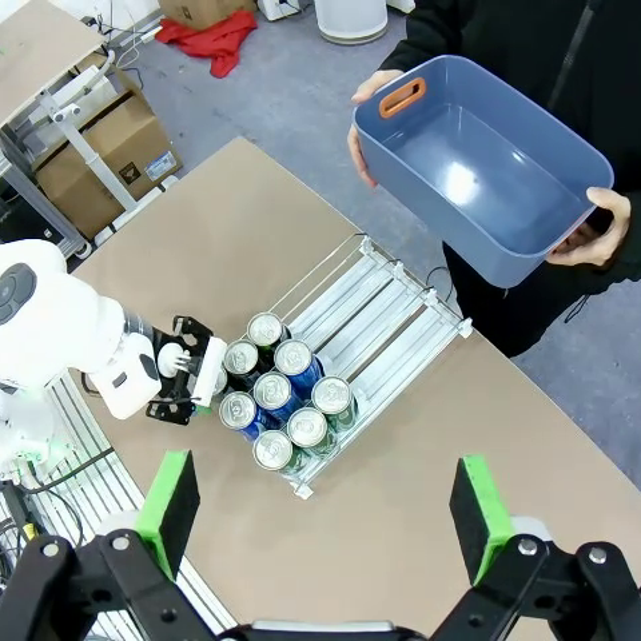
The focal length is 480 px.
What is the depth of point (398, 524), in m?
0.67
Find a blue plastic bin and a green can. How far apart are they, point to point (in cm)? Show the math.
Blue plastic bin: at (480, 160), depth ≈ 59.5 cm
Green can: at (334, 397), depth ≈ 61.4 cm
Gap across the image ≈ 37.1 cm
Depth gap = 61.4 - 59.5 = 1.9 cm
Straight-line distance = sqrt(gap across the image^2 + depth gap^2) = sqrt(37.1^2 + 1.9^2) = 37.1 cm
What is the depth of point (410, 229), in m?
1.88
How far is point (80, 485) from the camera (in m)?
0.91
